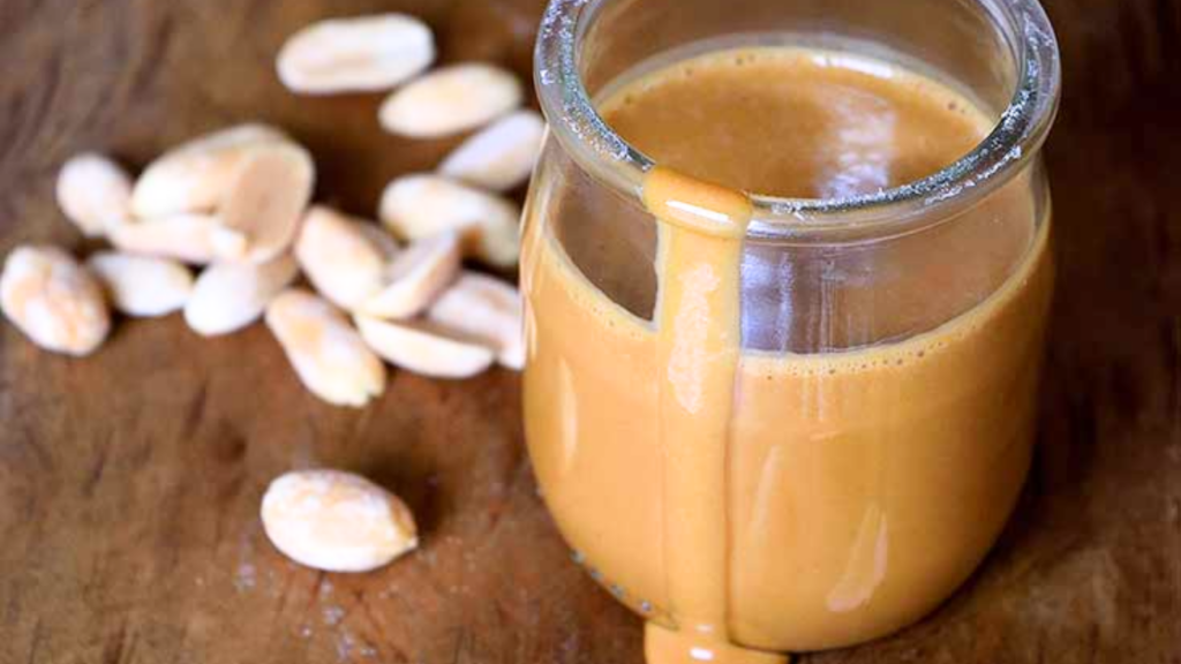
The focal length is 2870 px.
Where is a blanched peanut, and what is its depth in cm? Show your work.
Pixel: (355, 54)
Endpoints: (278, 66), (434, 43)
Span in the image = √((434 − 278)² + (66 − 43)²) = 158 px
Physical span ≈ 1.9 cm
Distance from the camera = focal length × physical span ÷ span in the image = 2870 × 1.9 ÷ 158 = 34.5 cm
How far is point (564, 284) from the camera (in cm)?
26.4
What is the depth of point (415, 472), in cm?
30.3
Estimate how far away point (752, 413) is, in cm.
25.7
